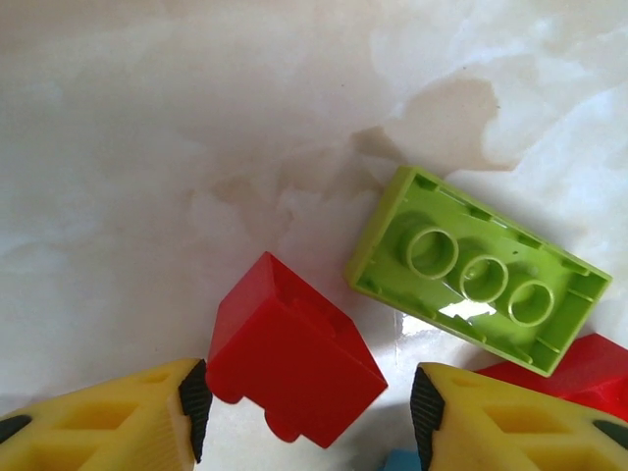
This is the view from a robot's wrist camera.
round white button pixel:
no round white button in view
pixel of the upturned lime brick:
(478, 270)
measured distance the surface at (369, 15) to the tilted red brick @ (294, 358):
3.1 inches
